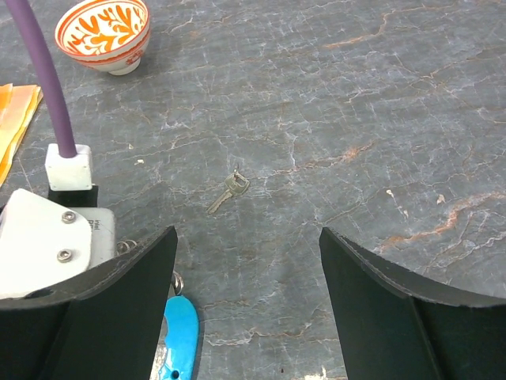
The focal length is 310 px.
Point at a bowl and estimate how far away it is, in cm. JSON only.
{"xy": [103, 32], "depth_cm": 41.1}
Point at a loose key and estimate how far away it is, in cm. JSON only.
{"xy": [229, 192], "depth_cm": 31.7}
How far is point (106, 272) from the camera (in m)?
0.092
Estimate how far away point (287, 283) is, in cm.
27.4
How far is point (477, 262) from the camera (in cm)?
26.9
